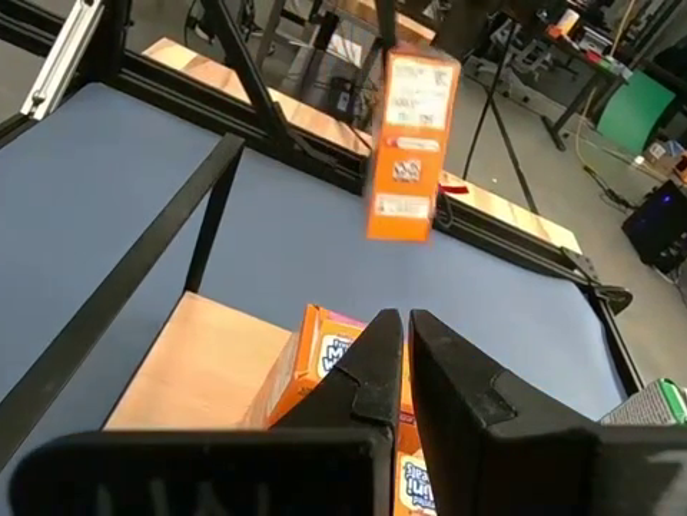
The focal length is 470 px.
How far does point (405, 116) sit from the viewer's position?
0.281m

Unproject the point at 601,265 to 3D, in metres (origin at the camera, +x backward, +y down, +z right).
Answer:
(-2.869, 0.050, 1.638)

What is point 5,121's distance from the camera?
47.5 centimetres

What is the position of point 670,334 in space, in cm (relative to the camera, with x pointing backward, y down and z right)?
(-260.2, 44.6, 190.5)

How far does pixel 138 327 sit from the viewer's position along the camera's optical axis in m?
0.362

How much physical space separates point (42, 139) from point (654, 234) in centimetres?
371.8

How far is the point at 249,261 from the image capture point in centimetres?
45.9

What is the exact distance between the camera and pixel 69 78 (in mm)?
519

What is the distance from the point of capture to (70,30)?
51.0 centimetres

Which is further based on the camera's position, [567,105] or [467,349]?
[567,105]

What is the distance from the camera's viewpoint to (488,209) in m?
0.756

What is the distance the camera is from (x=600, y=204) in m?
3.701

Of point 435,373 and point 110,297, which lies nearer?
point 435,373

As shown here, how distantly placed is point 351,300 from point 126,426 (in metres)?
0.248

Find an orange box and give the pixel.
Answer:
(325,366)

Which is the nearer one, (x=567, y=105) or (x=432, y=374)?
(x=432, y=374)

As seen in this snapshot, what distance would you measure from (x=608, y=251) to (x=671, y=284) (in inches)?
21.68

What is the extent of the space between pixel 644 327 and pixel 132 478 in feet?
9.992

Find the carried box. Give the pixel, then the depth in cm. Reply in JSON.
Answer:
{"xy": [408, 144], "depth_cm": 28.7}
